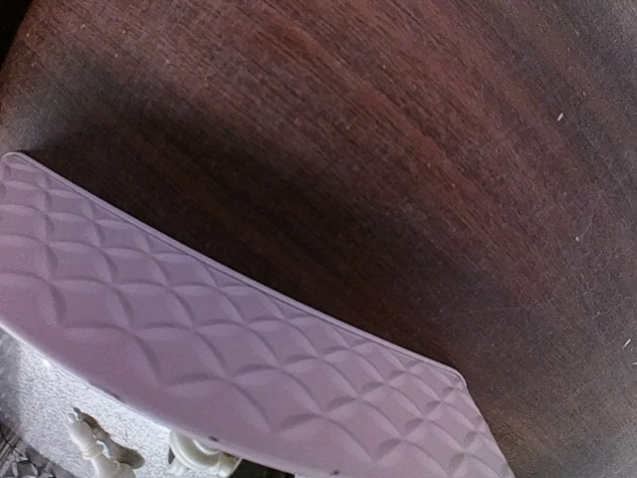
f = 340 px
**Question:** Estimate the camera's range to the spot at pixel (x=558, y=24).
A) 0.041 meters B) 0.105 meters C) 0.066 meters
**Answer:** C

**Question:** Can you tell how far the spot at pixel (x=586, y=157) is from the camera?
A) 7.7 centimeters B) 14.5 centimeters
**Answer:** A

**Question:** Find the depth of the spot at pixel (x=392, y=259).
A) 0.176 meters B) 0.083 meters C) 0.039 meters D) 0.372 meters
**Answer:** B

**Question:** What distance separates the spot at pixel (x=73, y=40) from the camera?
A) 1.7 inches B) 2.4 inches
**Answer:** B

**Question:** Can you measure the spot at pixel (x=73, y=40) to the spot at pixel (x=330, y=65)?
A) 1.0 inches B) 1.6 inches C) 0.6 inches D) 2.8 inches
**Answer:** D

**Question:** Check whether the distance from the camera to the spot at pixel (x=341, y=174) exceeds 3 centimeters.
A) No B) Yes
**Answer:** B

